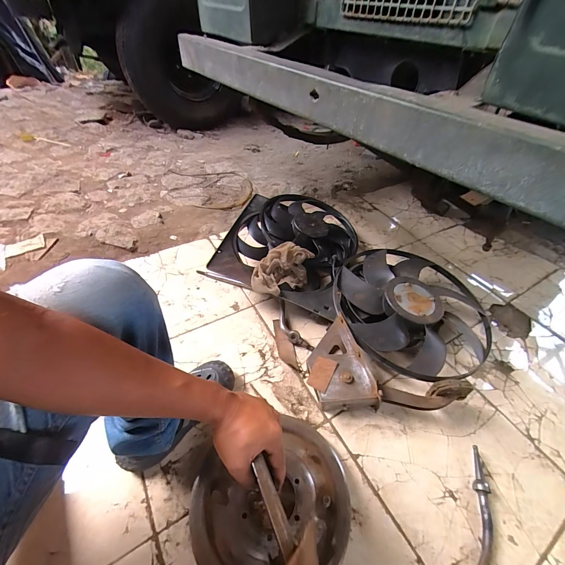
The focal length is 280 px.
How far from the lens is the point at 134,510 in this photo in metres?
0.534

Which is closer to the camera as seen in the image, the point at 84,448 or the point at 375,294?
the point at 84,448

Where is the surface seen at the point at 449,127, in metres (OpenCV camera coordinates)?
(0.270, -0.250, 0.453)

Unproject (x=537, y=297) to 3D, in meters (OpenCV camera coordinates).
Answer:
(0.857, 0.050, 0.943)

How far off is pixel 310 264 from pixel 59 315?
72.7cm

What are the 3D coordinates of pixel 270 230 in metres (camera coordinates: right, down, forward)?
(-0.042, -0.181, 0.979)

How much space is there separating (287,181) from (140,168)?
0.691 meters

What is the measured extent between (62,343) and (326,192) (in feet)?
4.158

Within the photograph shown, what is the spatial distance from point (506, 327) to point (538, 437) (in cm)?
32.7

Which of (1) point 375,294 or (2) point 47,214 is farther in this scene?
(2) point 47,214

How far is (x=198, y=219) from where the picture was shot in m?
1.151

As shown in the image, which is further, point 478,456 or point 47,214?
point 47,214

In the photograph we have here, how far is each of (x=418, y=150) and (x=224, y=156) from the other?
1216 millimetres

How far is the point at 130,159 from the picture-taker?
4.443 feet

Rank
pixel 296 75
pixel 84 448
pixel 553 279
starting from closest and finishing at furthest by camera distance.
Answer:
pixel 84 448 → pixel 296 75 → pixel 553 279

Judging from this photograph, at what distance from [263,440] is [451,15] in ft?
2.673

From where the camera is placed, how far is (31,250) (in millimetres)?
938

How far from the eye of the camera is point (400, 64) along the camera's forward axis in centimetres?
68.7

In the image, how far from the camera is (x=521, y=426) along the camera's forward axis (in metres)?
0.675

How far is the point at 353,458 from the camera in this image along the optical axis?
2.044 ft

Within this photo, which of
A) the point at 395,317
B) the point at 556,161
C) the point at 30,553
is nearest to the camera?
the point at 556,161

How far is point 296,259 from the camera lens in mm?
869

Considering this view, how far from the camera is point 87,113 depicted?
1581 millimetres
